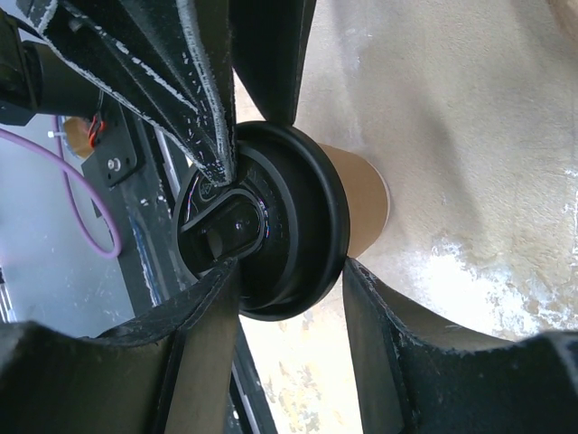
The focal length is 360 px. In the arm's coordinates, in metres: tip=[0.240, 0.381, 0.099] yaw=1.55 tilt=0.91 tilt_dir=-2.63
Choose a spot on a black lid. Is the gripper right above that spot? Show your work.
Black lid: at (280, 219)
Spot straight below the gripper: (292, 265)
Gap right in the image: about 0.003 m
Gap up in the image: about 0.020 m
Image right, in the arm's axes = (cos(yaw), sin(yaw)) = (cos(1.55), sin(1.55)) = (0.021, 1.000)
Image up, in the arm's axes = (-sin(yaw), cos(yaw)) = (-1.000, 0.021)
Move = gap right * image right + gap up * image up = 0.003 * (0.021, 1.000) + 0.020 * (-1.000, 0.021) = (-0.020, 0.003) m
Goal = tip + move = (0.240, 0.381) + (-0.020, 0.003) = (0.220, 0.384) m
Distance to move = sqrt((-0.020)^2 + 0.003^2) = 0.02022 m
Lined up (within 0.02 m)? 0.02022 >= 0.02, so no
